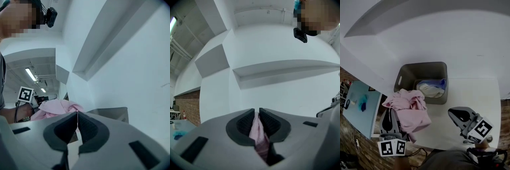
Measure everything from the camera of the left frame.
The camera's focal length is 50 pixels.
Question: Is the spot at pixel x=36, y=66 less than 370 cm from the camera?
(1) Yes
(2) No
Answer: 1

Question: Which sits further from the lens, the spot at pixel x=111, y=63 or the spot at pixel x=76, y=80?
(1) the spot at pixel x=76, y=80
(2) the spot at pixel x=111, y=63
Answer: 1

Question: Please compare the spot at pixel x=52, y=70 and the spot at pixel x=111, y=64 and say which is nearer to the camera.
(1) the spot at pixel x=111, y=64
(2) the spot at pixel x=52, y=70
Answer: 1

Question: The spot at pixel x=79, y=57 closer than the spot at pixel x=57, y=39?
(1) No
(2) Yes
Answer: 2

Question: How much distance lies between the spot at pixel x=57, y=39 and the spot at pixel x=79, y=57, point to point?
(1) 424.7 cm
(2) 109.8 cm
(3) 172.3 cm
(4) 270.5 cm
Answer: 2

